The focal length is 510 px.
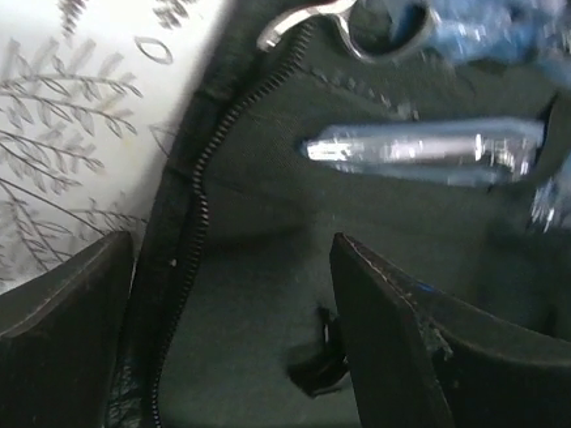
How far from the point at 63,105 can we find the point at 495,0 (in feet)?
0.377

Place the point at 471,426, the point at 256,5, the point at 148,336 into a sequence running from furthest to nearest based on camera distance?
the point at 148,336 > the point at 256,5 > the point at 471,426

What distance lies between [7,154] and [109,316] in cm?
4.7

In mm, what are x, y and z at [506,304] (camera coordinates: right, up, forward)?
(98, -40, 240)

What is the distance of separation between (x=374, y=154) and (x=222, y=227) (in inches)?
1.96

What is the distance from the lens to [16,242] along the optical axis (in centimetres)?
13.2

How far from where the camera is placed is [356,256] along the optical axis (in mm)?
125

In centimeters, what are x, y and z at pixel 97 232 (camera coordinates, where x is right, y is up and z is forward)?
(-5.3, -0.5, 14.1)

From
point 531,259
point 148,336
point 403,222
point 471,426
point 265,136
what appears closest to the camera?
point 471,426

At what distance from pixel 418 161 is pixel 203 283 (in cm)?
7.7

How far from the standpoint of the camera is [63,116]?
118mm

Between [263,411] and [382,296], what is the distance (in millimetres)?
126

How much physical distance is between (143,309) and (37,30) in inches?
3.40

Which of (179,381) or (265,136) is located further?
(179,381)

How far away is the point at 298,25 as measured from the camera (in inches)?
4.85

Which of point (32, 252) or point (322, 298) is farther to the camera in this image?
point (322, 298)

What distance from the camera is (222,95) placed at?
5.06 inches

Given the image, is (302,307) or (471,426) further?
(302,307)

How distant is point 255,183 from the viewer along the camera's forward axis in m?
0.146

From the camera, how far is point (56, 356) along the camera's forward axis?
0.284 ft

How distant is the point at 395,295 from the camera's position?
0.099 metres

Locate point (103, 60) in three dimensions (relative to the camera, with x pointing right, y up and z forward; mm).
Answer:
(-42, 36, 114)

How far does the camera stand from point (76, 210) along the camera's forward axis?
13.4 cm
